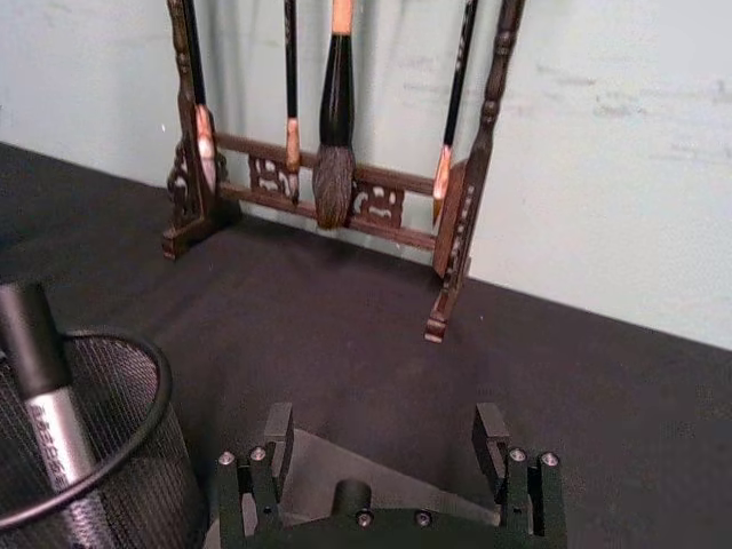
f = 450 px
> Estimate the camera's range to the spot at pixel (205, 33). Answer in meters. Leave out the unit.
0.408
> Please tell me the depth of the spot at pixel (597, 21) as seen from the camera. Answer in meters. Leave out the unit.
0.280
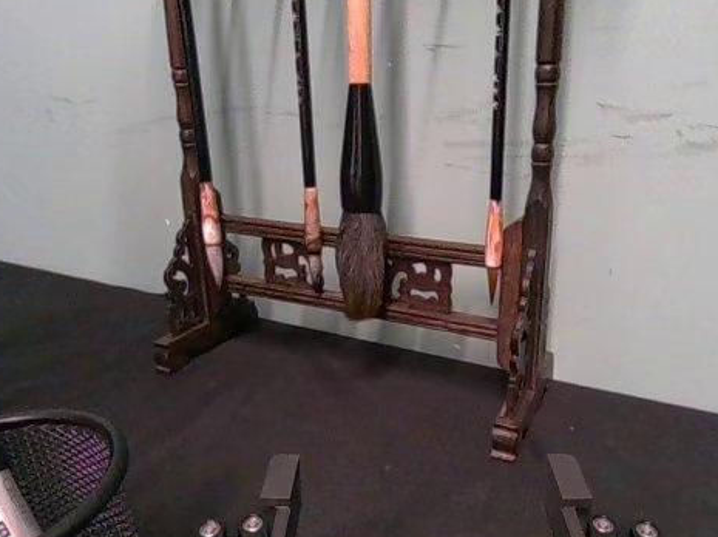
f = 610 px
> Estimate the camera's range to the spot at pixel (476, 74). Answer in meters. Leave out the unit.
0.372
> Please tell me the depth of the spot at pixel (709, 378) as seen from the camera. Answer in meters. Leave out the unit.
0.349
